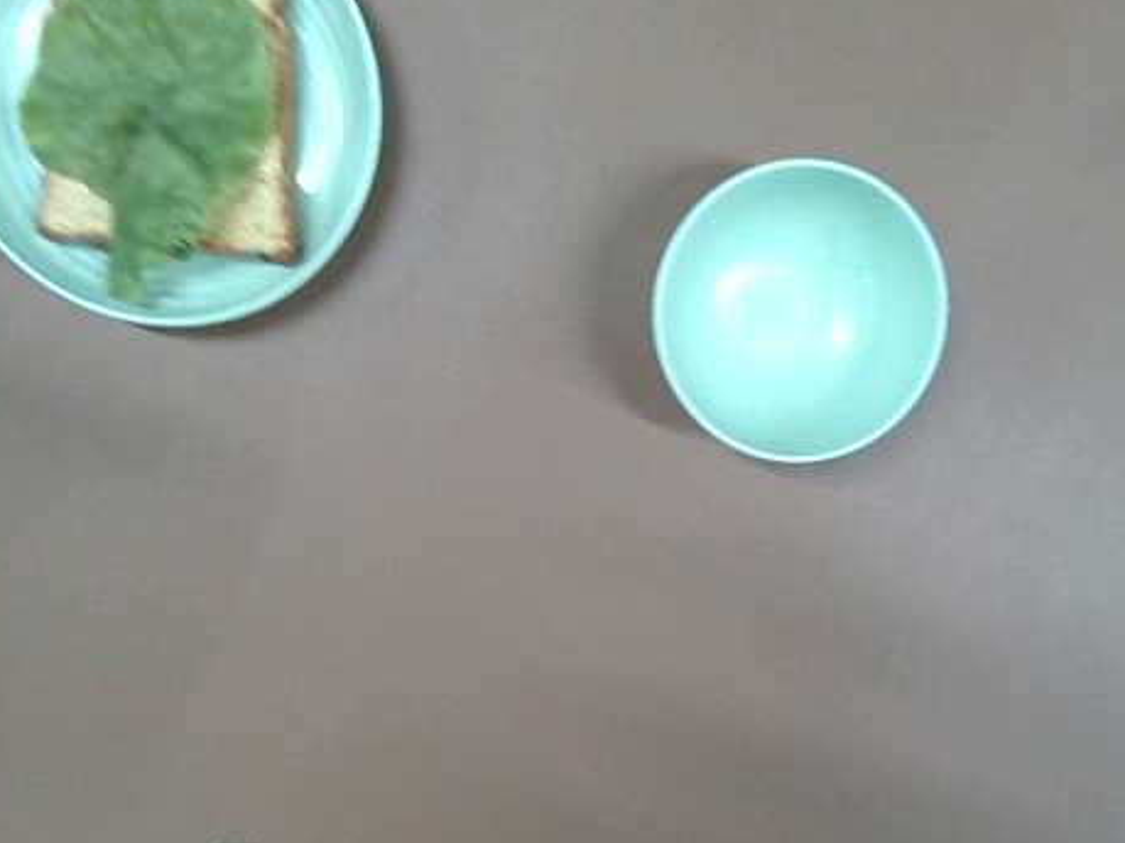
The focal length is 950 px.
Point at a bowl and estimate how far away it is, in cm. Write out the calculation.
Location: (802, 278)
Opposite edges: (800, 160), (800, 461)
Apparent size = 461 − 160 = 301 px
True size ≈ 13.8 cm
Distance from the camera = focal length × true size ÷ apparent size = 950 × 13.8 ÷ 301 = 43.6 cm
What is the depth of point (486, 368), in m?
0.48
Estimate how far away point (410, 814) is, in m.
0.52
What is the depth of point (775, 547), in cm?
51.0
